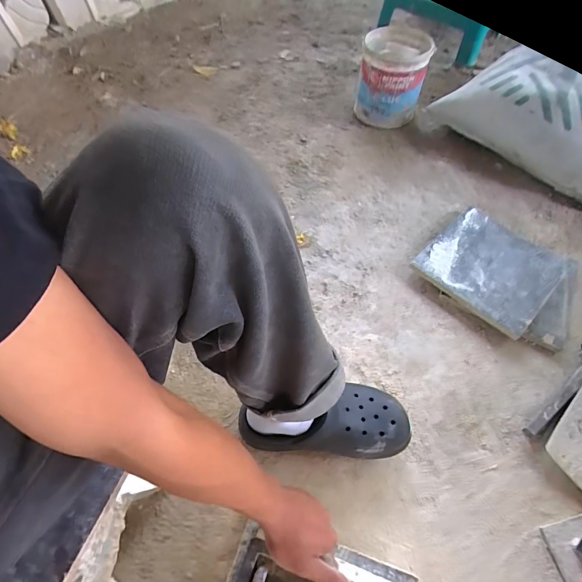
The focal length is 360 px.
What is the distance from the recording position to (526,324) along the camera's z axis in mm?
703

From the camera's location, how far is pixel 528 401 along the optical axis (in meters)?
0.652

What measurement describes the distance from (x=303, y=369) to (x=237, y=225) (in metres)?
0.211

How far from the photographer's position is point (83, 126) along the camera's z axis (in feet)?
3.324

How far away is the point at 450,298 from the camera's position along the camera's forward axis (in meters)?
0.745

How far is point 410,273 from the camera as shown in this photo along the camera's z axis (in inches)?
31.45

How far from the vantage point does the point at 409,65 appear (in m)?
0.937

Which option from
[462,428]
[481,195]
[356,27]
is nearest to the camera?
[462,428]

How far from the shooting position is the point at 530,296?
73.4 centimetres

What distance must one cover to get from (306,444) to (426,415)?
23.2cm

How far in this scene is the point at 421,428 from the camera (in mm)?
621

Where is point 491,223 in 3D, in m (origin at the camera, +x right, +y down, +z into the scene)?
(0.476, -0.160, 0.842)

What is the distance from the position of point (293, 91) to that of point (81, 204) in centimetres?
112.7

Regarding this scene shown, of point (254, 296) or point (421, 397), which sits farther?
point (421, 397)

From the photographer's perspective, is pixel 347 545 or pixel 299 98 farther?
pixel 299 98

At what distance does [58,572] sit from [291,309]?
392mm

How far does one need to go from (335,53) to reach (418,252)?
41.50 inches

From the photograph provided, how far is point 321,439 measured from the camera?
1.759 ft

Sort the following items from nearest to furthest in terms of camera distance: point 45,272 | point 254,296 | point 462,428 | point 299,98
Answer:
1. point 45,272
2. point 254,296
3. point 462,428
4. point 299,98

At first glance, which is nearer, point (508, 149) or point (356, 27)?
point (508, 149)

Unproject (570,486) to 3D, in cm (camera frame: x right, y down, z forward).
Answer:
(46.2, 32.2, 58.6)

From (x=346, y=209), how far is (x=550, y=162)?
1.681 ft

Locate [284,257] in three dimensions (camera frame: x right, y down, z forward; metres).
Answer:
(-0.005, -0.025, 0.272)
